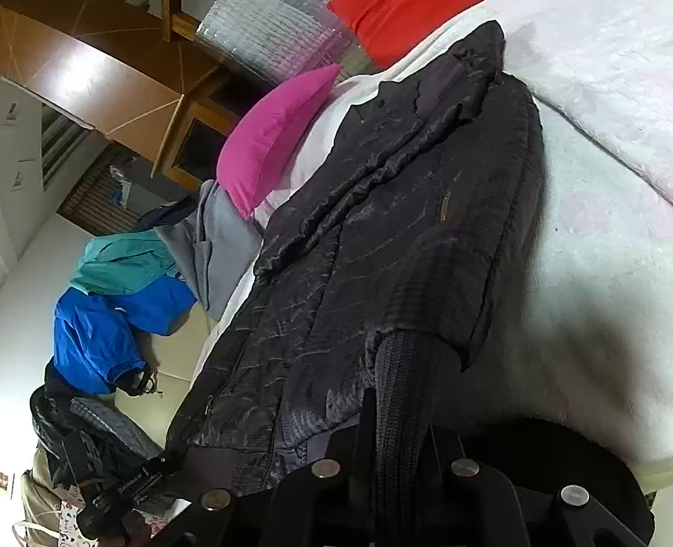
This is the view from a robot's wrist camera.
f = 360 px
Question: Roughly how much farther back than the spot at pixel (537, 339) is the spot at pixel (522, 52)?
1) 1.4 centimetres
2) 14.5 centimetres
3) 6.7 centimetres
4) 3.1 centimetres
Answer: 2

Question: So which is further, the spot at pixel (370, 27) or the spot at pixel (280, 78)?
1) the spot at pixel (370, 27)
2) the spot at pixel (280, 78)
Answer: 2

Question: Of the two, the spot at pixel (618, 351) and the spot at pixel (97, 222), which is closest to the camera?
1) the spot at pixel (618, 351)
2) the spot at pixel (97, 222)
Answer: 1

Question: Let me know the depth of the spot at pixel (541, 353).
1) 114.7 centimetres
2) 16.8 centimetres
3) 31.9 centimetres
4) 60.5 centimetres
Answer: 2

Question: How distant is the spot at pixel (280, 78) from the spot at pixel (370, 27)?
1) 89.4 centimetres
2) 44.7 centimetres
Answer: 2

